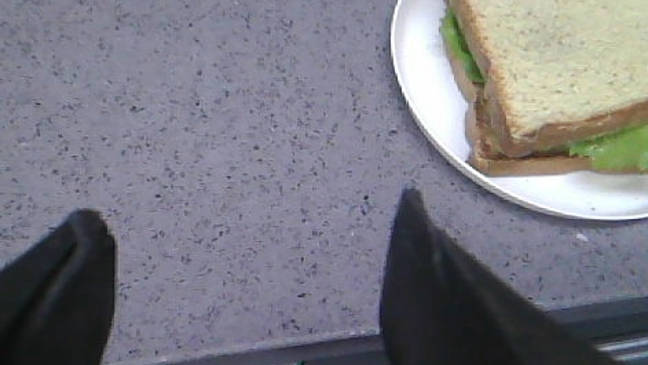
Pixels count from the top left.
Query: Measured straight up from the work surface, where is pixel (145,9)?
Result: 0.0 centimetres
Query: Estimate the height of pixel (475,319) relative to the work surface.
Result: 21.6 centimetres
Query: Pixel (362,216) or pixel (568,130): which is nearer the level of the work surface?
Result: Pixel (362,216)
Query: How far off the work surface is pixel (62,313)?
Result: 21.0 centimetres
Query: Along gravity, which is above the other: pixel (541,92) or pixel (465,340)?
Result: Pixel (465,340)
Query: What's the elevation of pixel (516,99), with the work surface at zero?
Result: 5.2 centimetres
